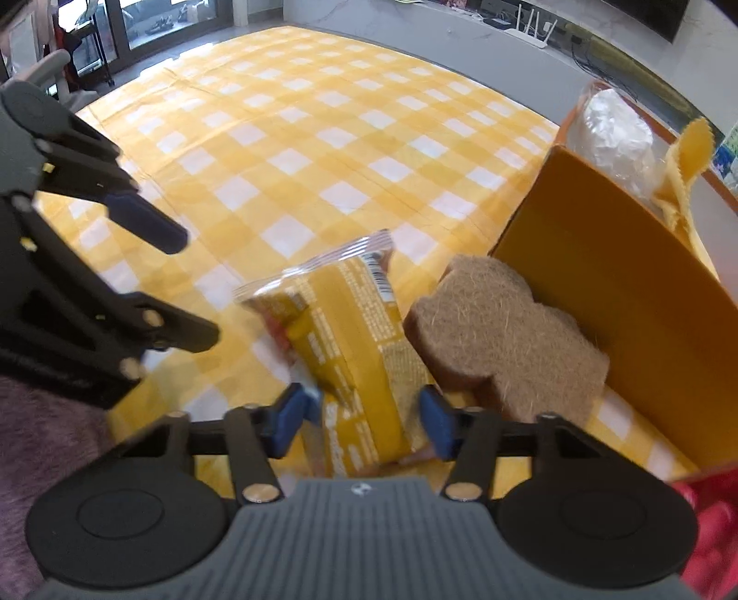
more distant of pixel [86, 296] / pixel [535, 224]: Pixel [535, 224]
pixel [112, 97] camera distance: 34cm
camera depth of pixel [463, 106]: 34cm
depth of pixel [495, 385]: 16cm
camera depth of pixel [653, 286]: 12cm
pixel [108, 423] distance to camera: 15cm
